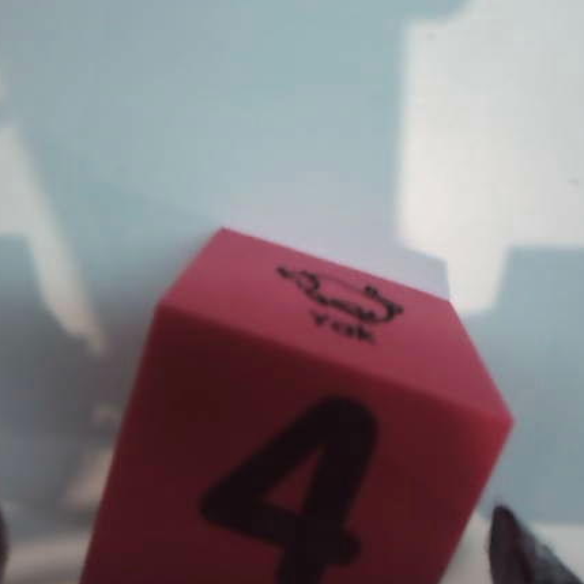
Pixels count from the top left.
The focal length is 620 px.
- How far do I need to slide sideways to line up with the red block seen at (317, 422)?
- right 1.1 centimeters
